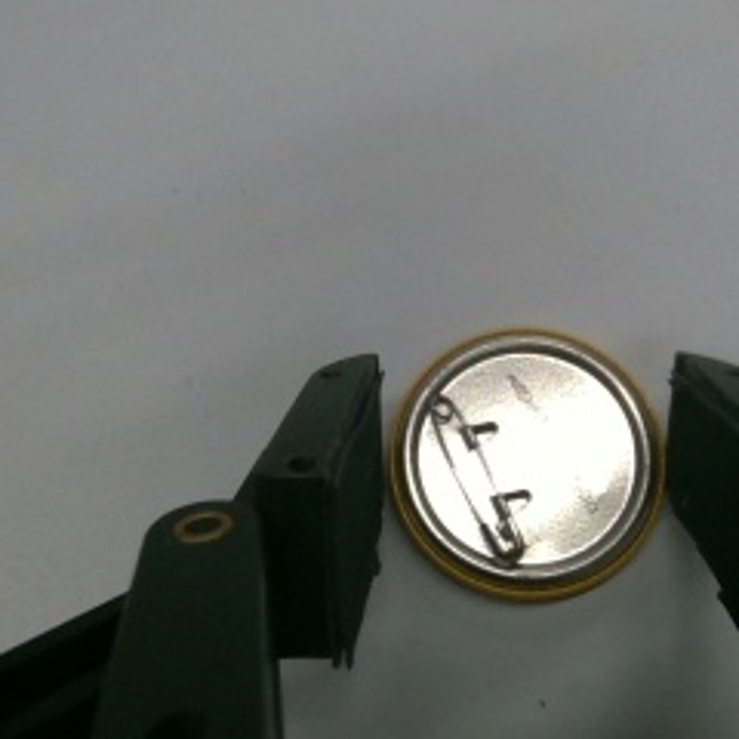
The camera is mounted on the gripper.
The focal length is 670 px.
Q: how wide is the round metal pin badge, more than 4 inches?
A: no
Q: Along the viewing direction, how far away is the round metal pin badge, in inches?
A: 4.3 inches
